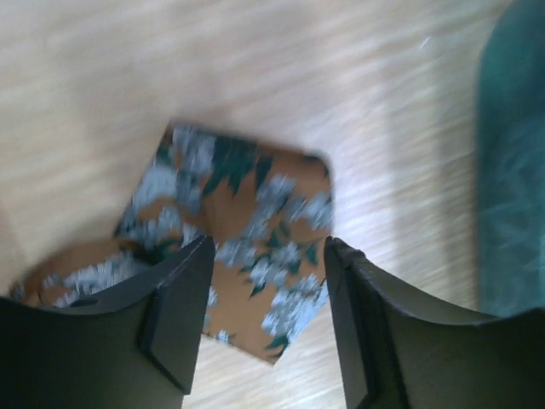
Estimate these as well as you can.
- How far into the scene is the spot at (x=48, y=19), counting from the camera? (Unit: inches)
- I'd say 6.0 in.
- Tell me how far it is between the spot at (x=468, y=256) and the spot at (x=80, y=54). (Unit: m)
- That's roughly 0.248 m.
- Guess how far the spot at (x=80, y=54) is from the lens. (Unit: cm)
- I'd estimate 15.7 cm.
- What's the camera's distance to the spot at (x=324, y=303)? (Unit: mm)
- 196 mm or so.
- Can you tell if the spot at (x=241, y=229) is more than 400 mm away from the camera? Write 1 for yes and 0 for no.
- 0
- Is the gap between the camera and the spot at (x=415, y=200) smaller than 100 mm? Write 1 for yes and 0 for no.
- 0
